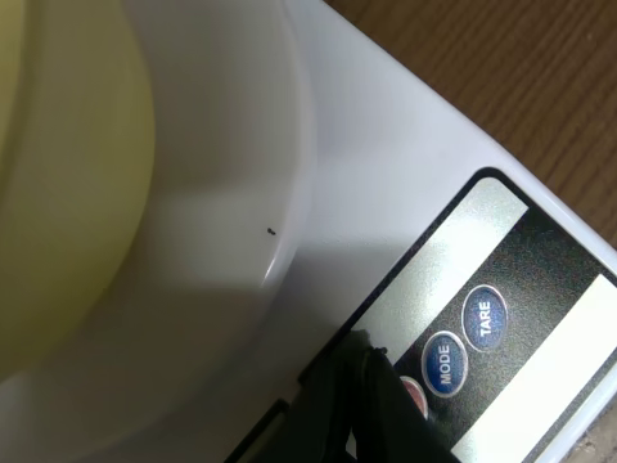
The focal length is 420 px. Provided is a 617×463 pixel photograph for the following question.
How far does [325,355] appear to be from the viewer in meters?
0.10

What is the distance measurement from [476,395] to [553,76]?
0.09 meters

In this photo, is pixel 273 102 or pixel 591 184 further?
pixel 591 184

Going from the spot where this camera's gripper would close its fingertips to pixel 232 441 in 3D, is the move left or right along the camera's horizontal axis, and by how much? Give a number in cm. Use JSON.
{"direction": "left", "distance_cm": 2.6}

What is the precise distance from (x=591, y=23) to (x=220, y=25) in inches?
4.25

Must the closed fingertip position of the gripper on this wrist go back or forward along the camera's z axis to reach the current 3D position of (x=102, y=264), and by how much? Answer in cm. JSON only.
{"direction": "back", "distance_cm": 1.9}

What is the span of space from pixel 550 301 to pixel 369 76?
0.07 meters

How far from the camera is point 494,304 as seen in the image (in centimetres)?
9.4

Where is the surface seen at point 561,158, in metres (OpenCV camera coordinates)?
(0.073, -0.021, 0.113)

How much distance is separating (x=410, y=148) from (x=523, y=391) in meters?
0.06

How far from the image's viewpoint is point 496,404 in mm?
94

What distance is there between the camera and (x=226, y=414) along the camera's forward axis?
9.6 centimetres

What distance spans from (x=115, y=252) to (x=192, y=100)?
0.03 m

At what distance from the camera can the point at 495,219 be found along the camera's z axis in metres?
0.09

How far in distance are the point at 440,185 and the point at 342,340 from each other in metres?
0.04

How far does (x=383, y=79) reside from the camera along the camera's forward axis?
0.10m

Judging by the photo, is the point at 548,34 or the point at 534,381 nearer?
the point at 534,381

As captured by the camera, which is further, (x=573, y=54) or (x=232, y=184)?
(x=573, y=54)

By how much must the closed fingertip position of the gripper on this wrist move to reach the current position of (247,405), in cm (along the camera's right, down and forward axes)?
(-2.3, 0.5, 0.1)

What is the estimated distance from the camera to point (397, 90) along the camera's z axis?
9.9cm

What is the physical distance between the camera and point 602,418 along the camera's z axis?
0.10m

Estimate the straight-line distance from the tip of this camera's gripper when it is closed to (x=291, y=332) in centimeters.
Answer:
1.7

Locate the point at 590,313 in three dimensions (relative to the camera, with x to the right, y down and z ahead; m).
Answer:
(0.067, 0.020, 0.093)

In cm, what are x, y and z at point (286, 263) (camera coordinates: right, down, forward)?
(-0.4, 0.7, 8.8)

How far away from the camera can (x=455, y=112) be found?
0.10m
